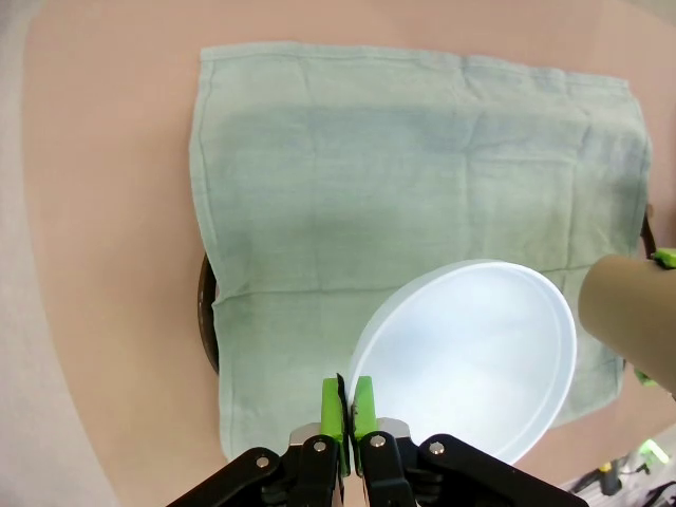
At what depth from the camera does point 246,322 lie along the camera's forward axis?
0.276m

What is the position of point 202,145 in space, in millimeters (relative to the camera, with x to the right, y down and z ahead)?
(-89, -76, 236)

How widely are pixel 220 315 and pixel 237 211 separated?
2.82 inches

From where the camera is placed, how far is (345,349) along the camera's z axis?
29.2 centimetres

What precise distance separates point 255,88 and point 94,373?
27.2cm

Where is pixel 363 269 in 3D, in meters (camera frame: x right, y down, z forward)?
(0.020, 0.007, 0.281)

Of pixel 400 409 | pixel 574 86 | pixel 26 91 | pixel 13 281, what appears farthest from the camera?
pixel 574 86

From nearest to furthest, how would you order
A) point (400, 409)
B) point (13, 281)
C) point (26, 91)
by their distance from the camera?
1. point (400, 409)
2. point (26, 91)
3. point (13, 281)

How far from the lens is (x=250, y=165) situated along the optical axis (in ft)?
0.814

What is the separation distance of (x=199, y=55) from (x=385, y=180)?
16.7 centimetres

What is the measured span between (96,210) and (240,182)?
0.399 ft

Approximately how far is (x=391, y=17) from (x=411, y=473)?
0.293 metres

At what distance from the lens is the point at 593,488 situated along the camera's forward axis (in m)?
0.611

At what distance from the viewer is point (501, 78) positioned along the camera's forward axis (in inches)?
10.67

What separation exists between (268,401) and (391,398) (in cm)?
15.6

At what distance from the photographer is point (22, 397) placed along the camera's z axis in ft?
0.908

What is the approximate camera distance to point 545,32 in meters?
0.266

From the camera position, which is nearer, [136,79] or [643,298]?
[643,298]

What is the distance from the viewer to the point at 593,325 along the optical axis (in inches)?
9.28

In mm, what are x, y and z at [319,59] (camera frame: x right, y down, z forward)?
(-13, -146, 253)

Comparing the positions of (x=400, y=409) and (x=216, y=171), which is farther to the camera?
(x=216, y=171)

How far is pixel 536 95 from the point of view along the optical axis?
273 mm
